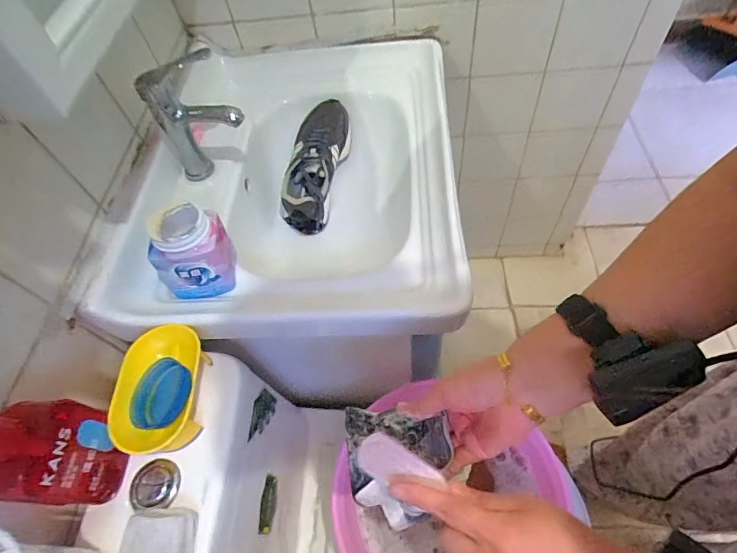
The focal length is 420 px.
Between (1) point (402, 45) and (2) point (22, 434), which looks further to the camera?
(1) point (402, 45)

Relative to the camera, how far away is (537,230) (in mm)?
1359

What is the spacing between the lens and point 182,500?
1.588 feet

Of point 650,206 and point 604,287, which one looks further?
point 650,206

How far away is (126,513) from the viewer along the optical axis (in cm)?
48.3

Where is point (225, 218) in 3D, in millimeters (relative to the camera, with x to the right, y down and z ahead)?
(-263, -107, 770)

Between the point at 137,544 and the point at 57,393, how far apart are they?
204 mm

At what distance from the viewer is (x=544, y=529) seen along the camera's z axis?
1.014ft

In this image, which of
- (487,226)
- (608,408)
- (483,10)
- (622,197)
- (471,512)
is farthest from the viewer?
(622,197)

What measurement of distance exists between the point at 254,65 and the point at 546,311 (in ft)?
3.645

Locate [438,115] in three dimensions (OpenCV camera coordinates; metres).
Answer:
(0.114, -0.263, 0.686)

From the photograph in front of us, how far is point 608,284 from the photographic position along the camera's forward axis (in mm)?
333

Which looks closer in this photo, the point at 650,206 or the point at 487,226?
the point at 487,226

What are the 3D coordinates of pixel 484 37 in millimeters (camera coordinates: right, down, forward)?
(230, -475, 831)

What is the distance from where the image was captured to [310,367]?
2.442 ft

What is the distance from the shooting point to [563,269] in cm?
145.5

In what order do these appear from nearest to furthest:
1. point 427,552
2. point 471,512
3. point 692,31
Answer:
point 471,512 → point 427,552 → point 692,31

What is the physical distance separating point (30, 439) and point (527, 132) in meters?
1.075

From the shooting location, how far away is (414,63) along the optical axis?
842 millimetres

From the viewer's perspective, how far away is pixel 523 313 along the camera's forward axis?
136.1 cm

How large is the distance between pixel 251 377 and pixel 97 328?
212 mm

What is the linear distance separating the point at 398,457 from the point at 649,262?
252 millimetres

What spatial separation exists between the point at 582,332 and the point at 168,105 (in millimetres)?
636
